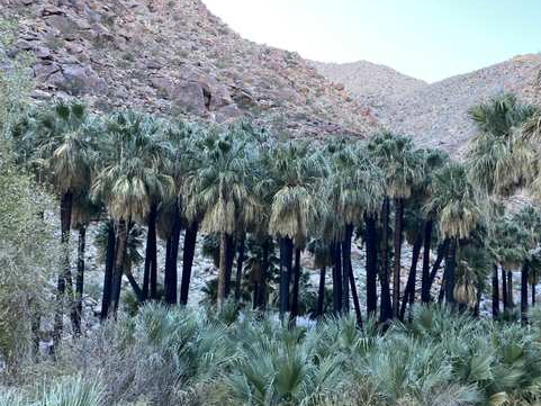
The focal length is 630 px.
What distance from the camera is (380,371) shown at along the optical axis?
37.7 feet

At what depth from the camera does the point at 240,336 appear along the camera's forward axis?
1594 centimetres

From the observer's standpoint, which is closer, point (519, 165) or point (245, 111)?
point (519, 165)

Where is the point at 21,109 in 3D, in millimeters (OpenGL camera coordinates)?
(-5410, 2027, -14414)

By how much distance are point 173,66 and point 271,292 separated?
33.6 m

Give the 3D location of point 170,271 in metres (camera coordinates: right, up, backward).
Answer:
(-4.30, -2.98, -27.60)

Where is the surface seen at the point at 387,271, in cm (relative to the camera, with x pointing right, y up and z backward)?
(571, -335, -3027)

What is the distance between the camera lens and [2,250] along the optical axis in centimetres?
1123

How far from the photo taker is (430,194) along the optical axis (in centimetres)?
3026

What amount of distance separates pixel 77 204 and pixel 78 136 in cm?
454

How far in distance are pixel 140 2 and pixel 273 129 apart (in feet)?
92.3

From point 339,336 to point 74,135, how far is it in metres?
12.7

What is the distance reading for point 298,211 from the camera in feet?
82.7

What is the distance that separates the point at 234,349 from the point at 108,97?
41431 millimetres

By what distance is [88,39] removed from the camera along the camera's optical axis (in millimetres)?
58403

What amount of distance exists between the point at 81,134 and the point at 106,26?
4210 cm

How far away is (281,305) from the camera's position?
25.9 metres

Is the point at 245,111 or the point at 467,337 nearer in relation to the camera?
the point at 467,337

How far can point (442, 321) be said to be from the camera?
2019 centimetres

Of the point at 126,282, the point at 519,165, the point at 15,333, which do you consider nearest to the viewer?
the point at 15,333

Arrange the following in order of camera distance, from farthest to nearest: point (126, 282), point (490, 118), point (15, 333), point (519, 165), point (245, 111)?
1. point (245, 111)
2. point (126, 282)
3. point (490, 118)
4. point (519, 165)
5. point (15, 333)

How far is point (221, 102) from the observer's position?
61.7 meters

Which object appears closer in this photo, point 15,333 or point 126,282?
point 15,333
